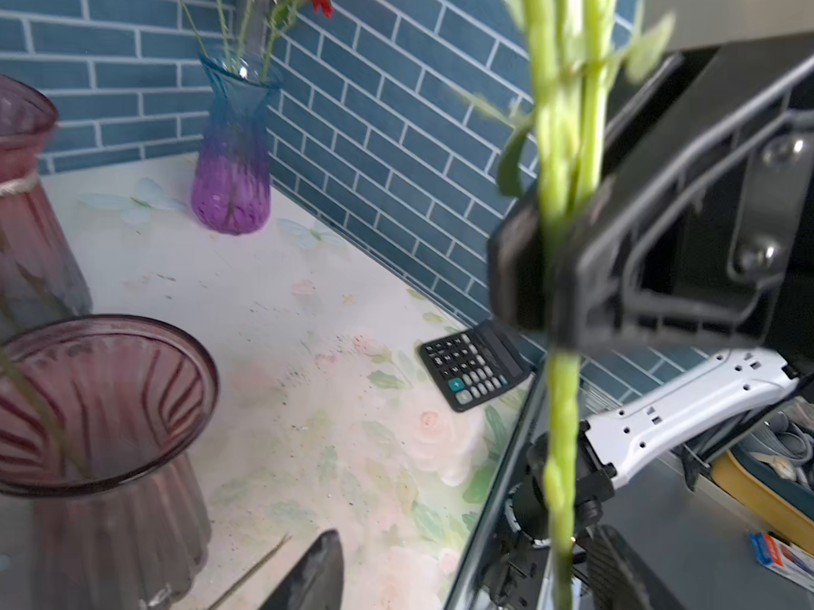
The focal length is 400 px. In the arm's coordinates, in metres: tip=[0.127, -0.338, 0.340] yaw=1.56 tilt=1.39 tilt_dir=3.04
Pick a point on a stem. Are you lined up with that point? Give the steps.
Stem: at (11, 372)
Where the gripper would land if lowered vertically: below the image
Offset right in the image ≈ -0.174 m
Offset up in the image ≈ 0.092 m
Image right, in the arm's axes = (cos(yaw), sin(yaw)) = (cos(1.56), sin(1.56)) = (0.011, 1.000)
Image up, in the arm's axes = (-sin(yaw), cos(yaw)) = (-1.000, 0.011)
Move = offset right * image right + offset up * image up = -0.174 * (0.011, 1.000) + 0.092 * (-1.000, 0.011) = (-0.094, -0.173) m
New position = tip + move = (0.127, -0.338) + (-0.094, -0.173) = (0.033, -0.511) m
Length of the move = sqrt((-0.094)^2 + (-0.173)^2) = 0.197 m
Lined up (within 0.02 m)? 0.197 >= 0.02, so no
